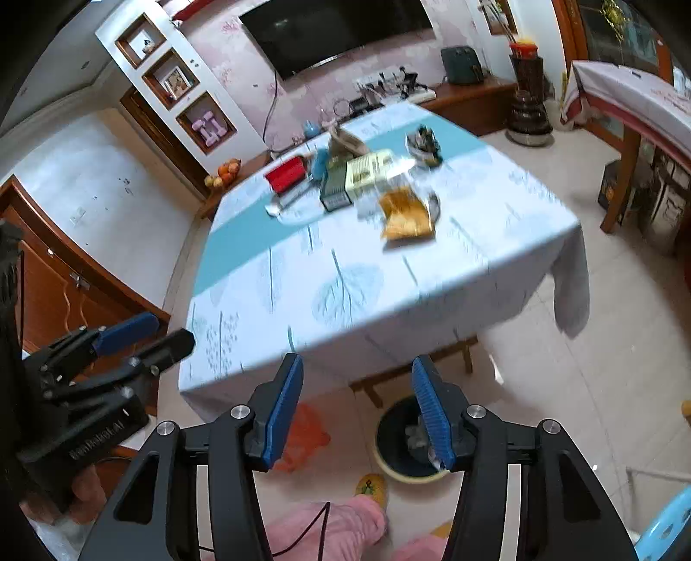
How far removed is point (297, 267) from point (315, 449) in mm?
836

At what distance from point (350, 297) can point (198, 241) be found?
295.2 cm

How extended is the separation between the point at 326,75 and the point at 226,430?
2161 mm

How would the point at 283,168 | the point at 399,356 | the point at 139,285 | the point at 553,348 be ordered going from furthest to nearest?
the point at 139,285
the point at 553,348
the point at 283,168
the point at 399,356

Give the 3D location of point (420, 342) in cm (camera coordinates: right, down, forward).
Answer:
(9.7, 7.5, 38.3)

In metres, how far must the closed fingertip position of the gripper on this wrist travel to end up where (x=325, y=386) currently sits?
0.341

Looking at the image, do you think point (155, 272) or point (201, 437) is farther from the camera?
point (155, 272)

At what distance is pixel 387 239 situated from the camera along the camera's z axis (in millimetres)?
387

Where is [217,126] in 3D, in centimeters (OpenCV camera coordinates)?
(-100.2, -120.4, 146.2)

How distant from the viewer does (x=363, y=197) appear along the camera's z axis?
0.428 meters

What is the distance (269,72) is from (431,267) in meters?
1.964

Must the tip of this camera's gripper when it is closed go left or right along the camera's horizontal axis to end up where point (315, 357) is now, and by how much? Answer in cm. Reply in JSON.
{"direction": "left", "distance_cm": 5.6}

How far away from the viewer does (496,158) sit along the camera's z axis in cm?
40.4

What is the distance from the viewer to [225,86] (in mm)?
1308

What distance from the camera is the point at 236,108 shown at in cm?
141.2

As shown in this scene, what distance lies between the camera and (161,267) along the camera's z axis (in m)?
2.253

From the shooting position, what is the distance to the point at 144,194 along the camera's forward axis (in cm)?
216.7

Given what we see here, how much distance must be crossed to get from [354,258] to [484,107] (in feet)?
6.360

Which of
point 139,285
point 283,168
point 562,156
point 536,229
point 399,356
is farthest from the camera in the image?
point 139,285

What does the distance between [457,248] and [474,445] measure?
31.0 cm

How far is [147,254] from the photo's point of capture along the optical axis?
6.862 ft

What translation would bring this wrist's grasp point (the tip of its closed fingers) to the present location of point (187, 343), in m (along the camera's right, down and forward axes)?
(-0.108, -0.004, 0.014)

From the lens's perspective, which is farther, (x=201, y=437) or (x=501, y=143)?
(x=501, y=143)

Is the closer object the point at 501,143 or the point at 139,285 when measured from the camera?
the point at 501,143

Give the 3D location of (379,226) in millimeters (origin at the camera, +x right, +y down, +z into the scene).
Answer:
(38, -103, 408)

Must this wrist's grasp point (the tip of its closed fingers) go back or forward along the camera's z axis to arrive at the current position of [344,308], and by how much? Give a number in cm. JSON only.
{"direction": "forward", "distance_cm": 22.6}

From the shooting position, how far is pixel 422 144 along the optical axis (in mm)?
397
